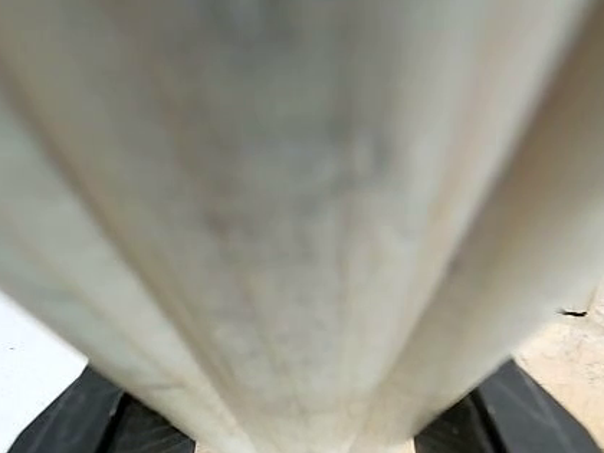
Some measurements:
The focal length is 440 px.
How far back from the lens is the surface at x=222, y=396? Looking through the camera, the surface at x=222, y=396 is about 6.2cm away.
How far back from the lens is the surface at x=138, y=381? Looking through the camera, the surface at x=138, y=381 is about 6.0cm away.
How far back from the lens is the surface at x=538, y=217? Looking through the camera, the surface at x=538, y=217 is about 4.4cm away.
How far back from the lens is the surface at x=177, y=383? Looking through the camera, the surface at x=177, y=383 is about 6.0cm away.
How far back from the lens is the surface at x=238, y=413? Looking through the camera, the surface at x=238, y=413 is about 6.4cm away.
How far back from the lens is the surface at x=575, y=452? Looking through the camera, the surface at x=575, y=452 is about 5.5cm away.
